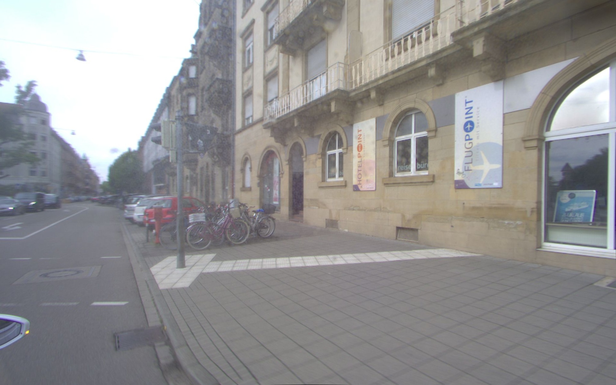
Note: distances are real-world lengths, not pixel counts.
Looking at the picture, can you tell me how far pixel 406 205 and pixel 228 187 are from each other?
1716 centimetres

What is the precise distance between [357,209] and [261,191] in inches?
337

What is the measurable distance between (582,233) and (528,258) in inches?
39.4

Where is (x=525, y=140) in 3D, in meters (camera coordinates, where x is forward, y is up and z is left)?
(6.27, 1.12, -4.32)

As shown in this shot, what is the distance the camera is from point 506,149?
6.62 meters

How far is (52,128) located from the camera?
69.9m

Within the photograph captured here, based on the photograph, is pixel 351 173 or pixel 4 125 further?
pixel 4 125

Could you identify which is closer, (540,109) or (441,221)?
(540,109)

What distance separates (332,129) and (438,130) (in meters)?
4.72

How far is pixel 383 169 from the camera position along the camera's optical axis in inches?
380

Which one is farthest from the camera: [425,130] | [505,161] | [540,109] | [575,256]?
[425,130]

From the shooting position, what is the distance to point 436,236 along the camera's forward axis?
8.04m

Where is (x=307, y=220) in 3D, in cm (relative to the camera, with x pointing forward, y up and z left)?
(1346, -92, 3)

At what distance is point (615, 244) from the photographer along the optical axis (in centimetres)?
535

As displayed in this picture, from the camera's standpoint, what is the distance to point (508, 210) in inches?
259

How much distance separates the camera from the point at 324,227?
12320 millimetres

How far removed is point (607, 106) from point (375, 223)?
591 centimetres

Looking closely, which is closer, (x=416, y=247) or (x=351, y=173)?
(x=416, y=247)

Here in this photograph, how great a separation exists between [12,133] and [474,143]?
233 ft

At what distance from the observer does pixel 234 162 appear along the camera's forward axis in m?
21.9

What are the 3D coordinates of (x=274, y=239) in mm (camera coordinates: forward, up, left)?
(10138, -1267, 1080)

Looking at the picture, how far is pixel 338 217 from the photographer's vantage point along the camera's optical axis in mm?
11610

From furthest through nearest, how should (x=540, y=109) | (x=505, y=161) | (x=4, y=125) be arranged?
(x=4, y=125), (x=505, y=161), (x=540, y=109)
